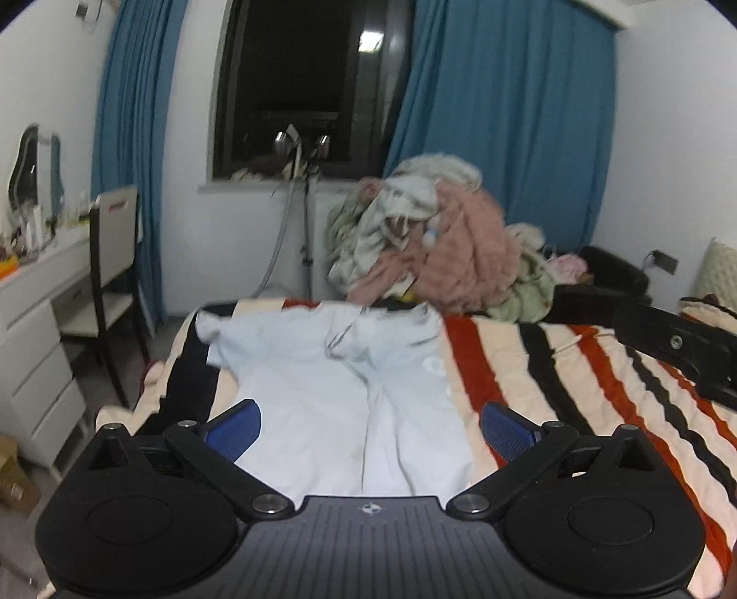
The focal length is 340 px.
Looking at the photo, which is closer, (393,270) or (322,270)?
(393,270)

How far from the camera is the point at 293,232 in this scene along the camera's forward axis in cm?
166.4

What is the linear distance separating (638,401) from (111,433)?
0.985m

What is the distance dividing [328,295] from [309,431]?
1.350m

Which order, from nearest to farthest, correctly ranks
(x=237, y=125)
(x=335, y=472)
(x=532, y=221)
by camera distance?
(x=335, y=472), (x=237, y=125), (x=532, y=221)

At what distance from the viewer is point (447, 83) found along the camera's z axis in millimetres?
1438

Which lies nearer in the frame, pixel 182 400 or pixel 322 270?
pixel 182 400

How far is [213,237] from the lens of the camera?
5.757ft

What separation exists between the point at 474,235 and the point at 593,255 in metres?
1.079

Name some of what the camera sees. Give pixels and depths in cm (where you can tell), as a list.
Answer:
- pale blue-white garment (332, 396): 60.7 cm
- white dresser (42, 323)
- chair (111, 277): 107.6 cm

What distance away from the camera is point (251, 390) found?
584 millimetres

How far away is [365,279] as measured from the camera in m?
1.428

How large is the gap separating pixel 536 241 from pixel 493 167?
47.7cm

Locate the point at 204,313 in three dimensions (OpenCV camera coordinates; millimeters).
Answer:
(-386, -24, 726)

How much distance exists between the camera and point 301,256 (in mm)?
1719

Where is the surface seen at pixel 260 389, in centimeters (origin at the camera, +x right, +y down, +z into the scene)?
(-20.2, 11.7, 59.0)

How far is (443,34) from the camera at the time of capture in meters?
1.305

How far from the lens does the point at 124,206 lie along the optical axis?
1052 mm
